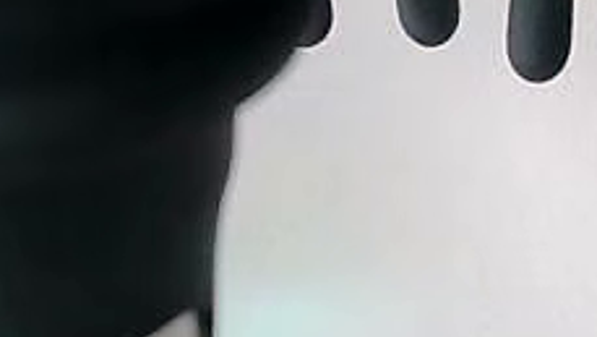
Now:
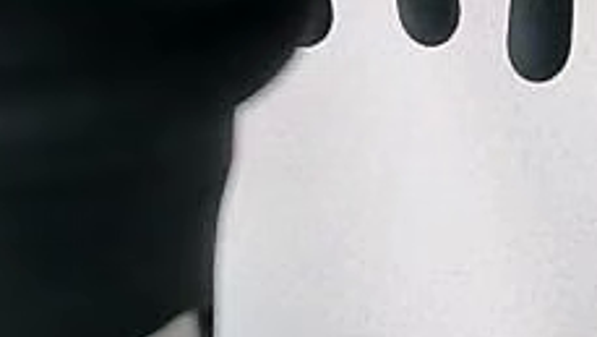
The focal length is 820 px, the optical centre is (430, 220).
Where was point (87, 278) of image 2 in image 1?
on the gripper
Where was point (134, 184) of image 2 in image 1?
on the gripper
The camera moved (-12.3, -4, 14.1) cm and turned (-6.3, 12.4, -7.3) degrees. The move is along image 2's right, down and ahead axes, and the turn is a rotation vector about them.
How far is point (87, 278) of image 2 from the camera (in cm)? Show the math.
In image 1: it moves with the camera, so can't triangulate
Depth ~ 6.7 cm
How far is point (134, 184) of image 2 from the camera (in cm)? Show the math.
In image 1: it moves with the camera, so can't triangulate
Depth ~ 6.5 cm
